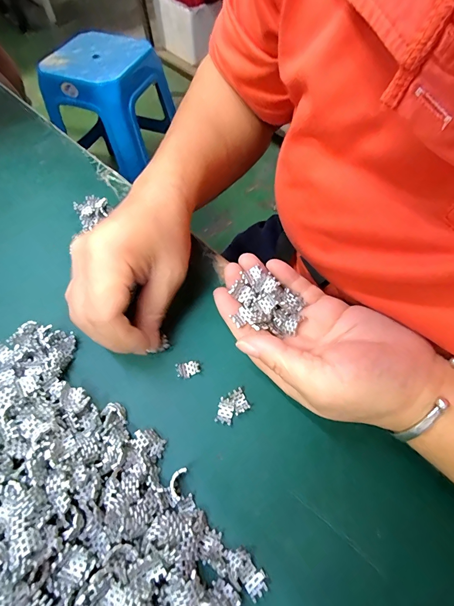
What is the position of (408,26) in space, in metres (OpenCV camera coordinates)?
(0.068, -0.103, 0.122)

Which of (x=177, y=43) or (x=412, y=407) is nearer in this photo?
(x=412, y=407)

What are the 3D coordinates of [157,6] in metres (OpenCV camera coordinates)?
(-0.266, -1.143, 1.254)

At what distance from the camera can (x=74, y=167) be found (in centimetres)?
35.7

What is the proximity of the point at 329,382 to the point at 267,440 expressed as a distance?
2.78 inches

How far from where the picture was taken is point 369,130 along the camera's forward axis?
166mm

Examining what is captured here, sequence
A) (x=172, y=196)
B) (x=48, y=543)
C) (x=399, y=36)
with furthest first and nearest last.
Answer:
(x=172, y=196) > (x=48, y=543) > (x=399, y=36)

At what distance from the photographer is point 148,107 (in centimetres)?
128.9

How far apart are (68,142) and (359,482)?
0.43 m

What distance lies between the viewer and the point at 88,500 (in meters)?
0.18

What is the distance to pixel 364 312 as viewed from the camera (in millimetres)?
210

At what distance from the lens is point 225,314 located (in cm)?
22.1

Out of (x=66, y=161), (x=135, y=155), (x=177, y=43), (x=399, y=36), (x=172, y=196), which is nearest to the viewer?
(x=399, y=36)

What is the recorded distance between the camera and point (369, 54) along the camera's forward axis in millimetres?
149

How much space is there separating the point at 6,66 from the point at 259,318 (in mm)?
1629

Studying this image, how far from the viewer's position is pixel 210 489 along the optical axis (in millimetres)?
199

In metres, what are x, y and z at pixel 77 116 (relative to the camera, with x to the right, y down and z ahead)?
(-0.678, -0.843, 1.474)

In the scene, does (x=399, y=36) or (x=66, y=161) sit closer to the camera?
(x=399, y=36)

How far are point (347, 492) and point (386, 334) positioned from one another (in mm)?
98

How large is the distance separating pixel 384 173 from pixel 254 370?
146 millimetres

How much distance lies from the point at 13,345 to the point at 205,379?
5.72 inches

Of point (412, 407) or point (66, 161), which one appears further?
point (66, 161)

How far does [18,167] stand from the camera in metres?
0.36
